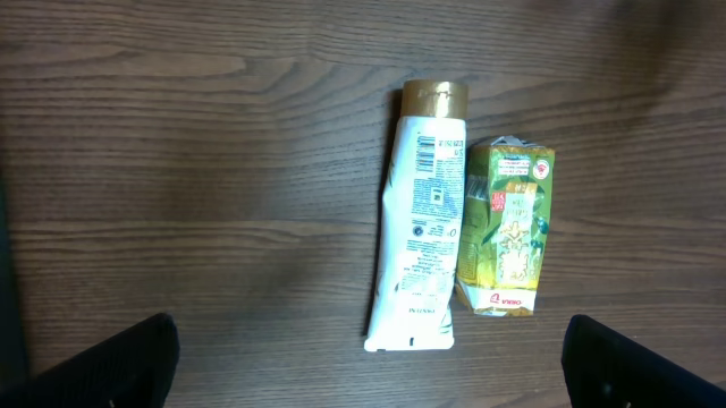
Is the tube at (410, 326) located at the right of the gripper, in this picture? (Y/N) Y
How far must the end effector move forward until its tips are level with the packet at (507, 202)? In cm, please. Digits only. 16.4
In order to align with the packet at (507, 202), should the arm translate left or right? right
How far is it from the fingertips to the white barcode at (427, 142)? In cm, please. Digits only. 18.6
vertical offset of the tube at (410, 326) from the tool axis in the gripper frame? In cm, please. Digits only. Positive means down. 13.9
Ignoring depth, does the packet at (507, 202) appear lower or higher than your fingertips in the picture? higher
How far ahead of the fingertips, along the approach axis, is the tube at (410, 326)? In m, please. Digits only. 0.145
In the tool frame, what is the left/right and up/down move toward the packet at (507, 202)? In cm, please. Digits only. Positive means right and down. 10.2, 4.0
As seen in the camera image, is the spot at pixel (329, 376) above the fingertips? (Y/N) N
